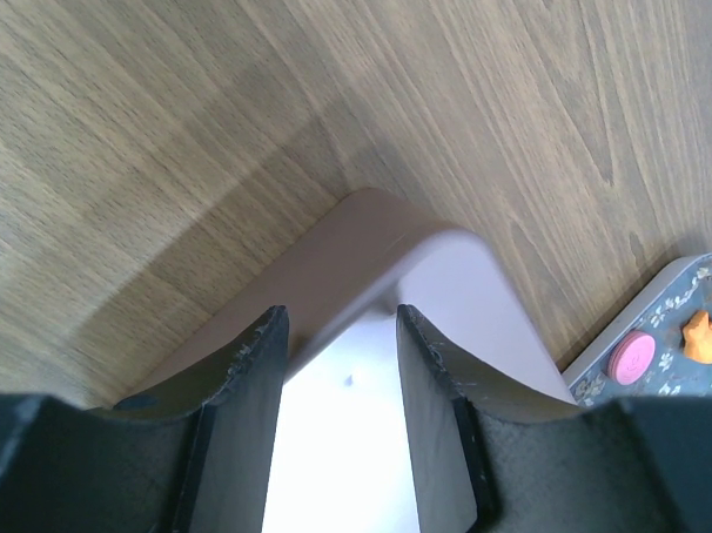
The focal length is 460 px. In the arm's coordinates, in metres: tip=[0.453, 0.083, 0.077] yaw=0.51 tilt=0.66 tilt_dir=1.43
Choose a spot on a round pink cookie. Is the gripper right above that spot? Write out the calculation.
Round pink cookie: pixel (630, 361)
Where the gripper would land: (325, 300)
Error right in the picture ≈ 0.277 m
Error up in the picture ≈ -0.134 m
Picture right, in the arm's axes = (cos(yaw), sin(yaw)) = (cos(0.51), sin(0.51)) = (0.873, 0.488)
Picture up, in the arm's axes = (-sin(yaw), cos(yaw)) = (-0.488, 0.873)
Move = error right × picture right + error up × picture up = 0.277 × (0.873, 0.488) + (-0.134) × (-0.488, 0.873) = (0.307, 0.018) m
Goal = tip + move = (0.453, 0.083) + (0.307, 0.018) = (0.760, 0.101) m
Length of the move = √(0.307² + 0.018²) = 0.308 m
Lined up (within 0.02 m)? 0.308 ≥ 0.02, so no
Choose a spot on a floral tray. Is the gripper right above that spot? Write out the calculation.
Floral tray: pixel (685, 288)
Where the gripper would land: (325, 300)
Error right in the picture ≈ 0.327 m
Error up in the picture ≈ -0.081 m (as if seen from straight overhead; perspective puts the point's pixel above the landing spot)
Picture right, in the arm's axes = (cos(yaw), sin(yaw)) = (cos(0.51), sin(0.51)) = (0.873, 0.488)
Picture up, in the arm's axes = (-sin(yaw), cos(yaw)) = (-0.488, 0.873)
Move = error right × picture right + error up × picture up = 0.327 × (0.873, 0.488) + (-0.081) × (-0.488, 0.873) = (0.325, 0.089) m
Goal = tip + move = (0.453, 0.083) + (0.325, 0.089) = (0.778, 0.172) m
Length of the move = √(0.325² + 0.089²) = 0.337 m
Lined up (within 0.02 m)? 0.337 ≥ 0.02, so no
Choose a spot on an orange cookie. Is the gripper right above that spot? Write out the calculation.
Orange cookie: pixel (700, 334)
Where the gripper would land: (325, 300)
Error right in the picture ≈ 0.361 m
Error up in the picture ≈ -0.129 m
Picture right, in the arm's axes = (cos(yaw), sin(yaw)) = (cos(0.51), sin(0.51)) = (0.873, 0.488)
Picture up, in the arm's axes = (-sin(yaw), cos(yaw)) = (-0.488, 0.873)
Move = error right × picture right + error up × picture up = 0.361 × (0.873, 0.488) + (-0.129) × (-0.488, 0.873) = (0.378, 0.064) m
Goal = tip + move = (0.453, 0.083) + (0.378, 0.064) = (0.831, 0.147) m
Length of the move = √(0.378² + 0.064²) = 0.383 m
Lined up (within 0.02 m)? 0.383 ≥ 0.02, so no
